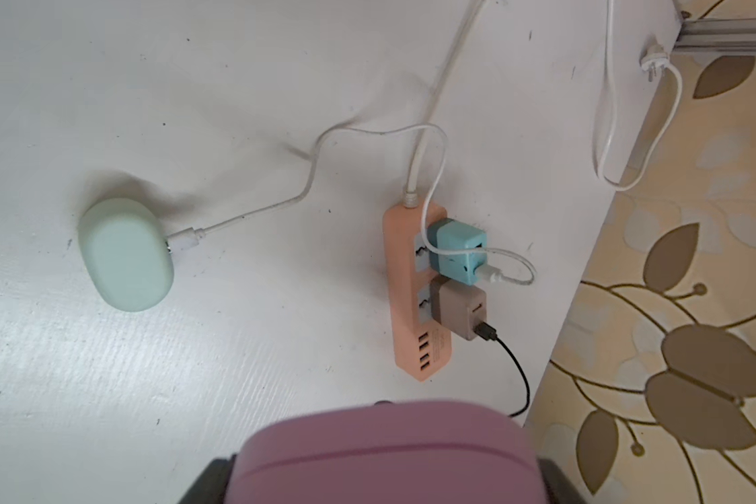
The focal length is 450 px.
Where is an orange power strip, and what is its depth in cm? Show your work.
Pixel: (422, 339)
Edges: (408, 208), (426, 379)
Apparent size = √((426 - 408)² + (379 - 208)²) = 172 px
Actual size ≈ 16.2 cm
Depth = focal length · actual size / apparent size = 450 · 16.2 / 172 = 42.4 cm
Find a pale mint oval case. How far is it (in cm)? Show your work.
Pixel: (122, 235)
Edges: (107, 200), (145, 309)
Apparent size = √((145 - 107)² + (309 - 200)²) = 115 px
Actual size ≈ 6.0 cm
Depth = focal length · actual size / apparent size = 450 · 6.0 / 115 = 23.5 cm
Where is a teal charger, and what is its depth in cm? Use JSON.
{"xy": [449, 233], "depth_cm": 36.3}
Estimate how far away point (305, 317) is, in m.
0.360
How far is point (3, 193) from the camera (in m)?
0.222
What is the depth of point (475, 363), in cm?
53.9
